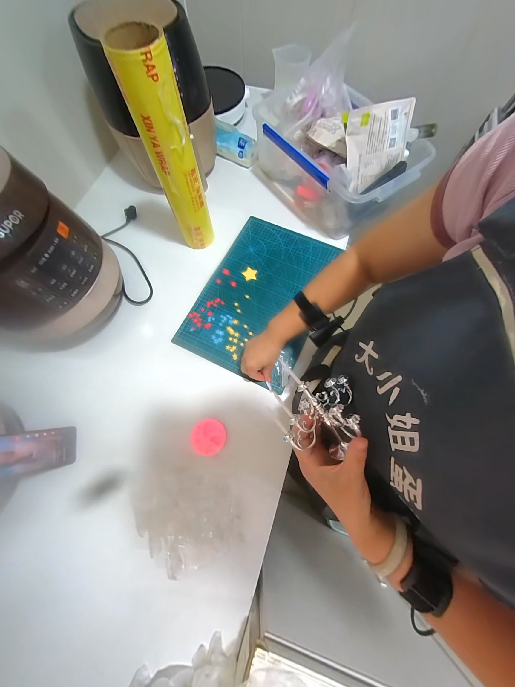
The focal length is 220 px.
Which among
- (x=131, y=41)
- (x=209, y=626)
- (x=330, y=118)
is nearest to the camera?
(x=131, y=41)

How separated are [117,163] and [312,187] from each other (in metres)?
0.64

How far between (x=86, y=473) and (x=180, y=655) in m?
0.40

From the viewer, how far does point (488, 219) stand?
13.3cm

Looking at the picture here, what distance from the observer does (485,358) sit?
0.16 meters

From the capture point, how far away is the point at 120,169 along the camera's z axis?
75.5 centimetres

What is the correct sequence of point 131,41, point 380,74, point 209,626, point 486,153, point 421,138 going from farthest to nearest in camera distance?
point 380,74, point 421,138, point 209,626, point 131,41, point 486,153

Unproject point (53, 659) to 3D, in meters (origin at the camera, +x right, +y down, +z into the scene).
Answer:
(-0.334, 0.515, 0.365)

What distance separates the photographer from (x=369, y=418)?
0.846 feet

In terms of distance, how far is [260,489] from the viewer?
0.45m

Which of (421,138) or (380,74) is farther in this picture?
(380,74)

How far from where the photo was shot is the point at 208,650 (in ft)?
1.23

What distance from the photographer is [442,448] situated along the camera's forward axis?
17.8cm

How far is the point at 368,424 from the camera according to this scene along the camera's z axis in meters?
0.26

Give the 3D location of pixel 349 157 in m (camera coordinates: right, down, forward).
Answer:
(0.215, -0.435, 0.524)

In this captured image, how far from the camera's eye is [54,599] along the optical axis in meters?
0.41

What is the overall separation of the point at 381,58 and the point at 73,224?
100.1 cm

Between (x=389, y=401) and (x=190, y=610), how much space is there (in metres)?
0.53

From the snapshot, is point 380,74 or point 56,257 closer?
point 56,257

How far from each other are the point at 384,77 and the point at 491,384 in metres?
1.11

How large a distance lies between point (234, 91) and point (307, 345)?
1.13 m

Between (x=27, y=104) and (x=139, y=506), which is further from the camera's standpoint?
(x=27, y=104)

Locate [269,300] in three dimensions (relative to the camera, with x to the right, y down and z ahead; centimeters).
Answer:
(3.0, -11.4, 59.0)
